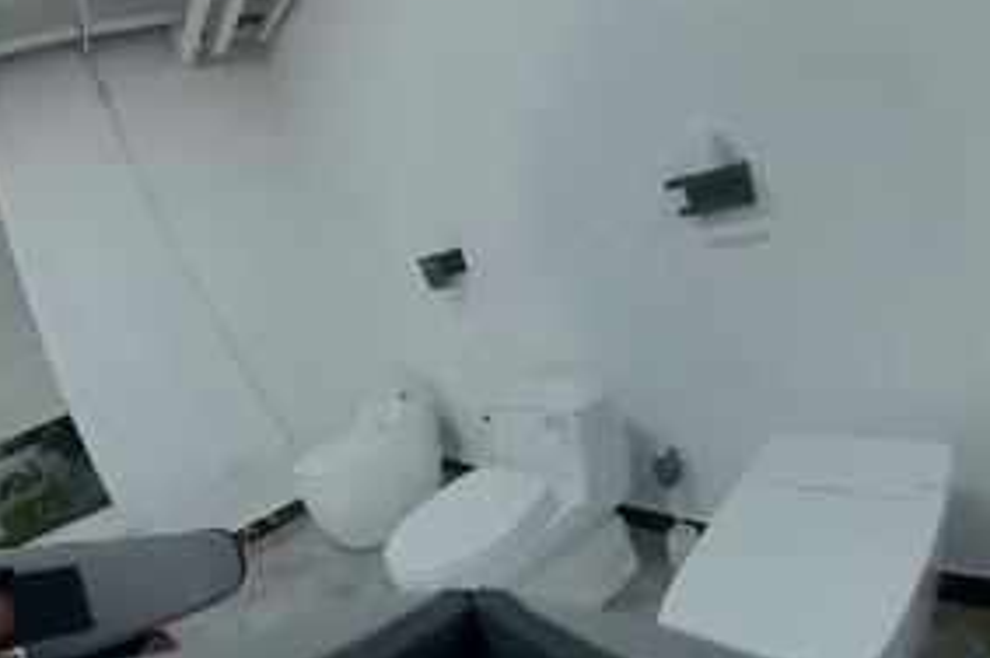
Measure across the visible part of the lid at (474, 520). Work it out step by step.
Physical span ≈ 44.5 cm
Edges: (390, 562), (547, 484)
Span in the image = √((547 - 390)² + (562 - 484)²) = 175 px
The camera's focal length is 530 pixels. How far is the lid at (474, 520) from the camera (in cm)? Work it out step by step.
Depth = focal length · physical span / span in the image = 530 · 44.5 / 175 = 134.8 cm
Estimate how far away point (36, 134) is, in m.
2.040
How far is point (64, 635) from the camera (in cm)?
11.5
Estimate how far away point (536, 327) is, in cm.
180.4
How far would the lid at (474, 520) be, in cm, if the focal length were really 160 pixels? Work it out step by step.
Depth = focal length · physical span / span in the image = 160 · 44.5 / 175 = 40.7 cm
